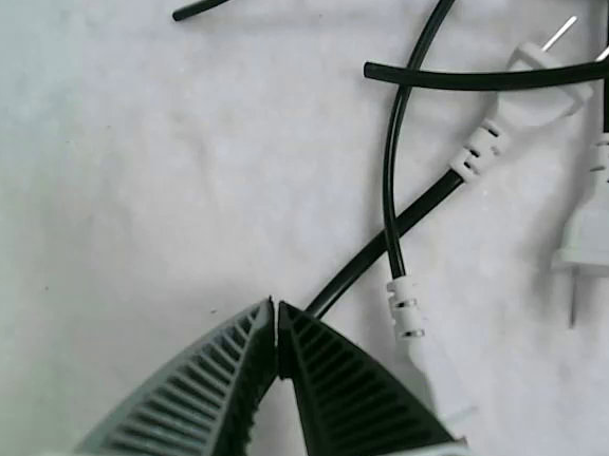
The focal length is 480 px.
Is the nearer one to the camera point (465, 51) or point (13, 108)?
point (465, 51)

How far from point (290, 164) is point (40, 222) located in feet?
0.358

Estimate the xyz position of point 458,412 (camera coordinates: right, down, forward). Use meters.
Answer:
(0.046, 0.055, 0.143)

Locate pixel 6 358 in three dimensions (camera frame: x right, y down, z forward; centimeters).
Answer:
(-11.9, 5.2, 19.2)

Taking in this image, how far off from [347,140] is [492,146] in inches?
1.91

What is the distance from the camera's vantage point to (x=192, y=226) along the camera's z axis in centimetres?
18.2

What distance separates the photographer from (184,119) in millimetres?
188

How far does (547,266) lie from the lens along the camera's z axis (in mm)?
152

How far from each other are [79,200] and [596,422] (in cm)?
19.9

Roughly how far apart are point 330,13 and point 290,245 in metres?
0.088

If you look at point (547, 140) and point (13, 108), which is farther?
point (13, 108)

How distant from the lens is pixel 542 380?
0.483ft

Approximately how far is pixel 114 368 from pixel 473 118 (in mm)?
158

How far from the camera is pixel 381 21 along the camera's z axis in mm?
174

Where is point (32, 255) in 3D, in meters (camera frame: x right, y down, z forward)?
(-0.112, 0.011, 0.197)

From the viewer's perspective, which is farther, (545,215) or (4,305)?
(4,305)

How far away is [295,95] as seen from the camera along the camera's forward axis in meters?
0.175

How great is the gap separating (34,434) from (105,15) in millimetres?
170

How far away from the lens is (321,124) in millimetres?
171

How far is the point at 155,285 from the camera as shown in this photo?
18.2 centimetres

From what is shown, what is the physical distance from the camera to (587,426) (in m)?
0.143
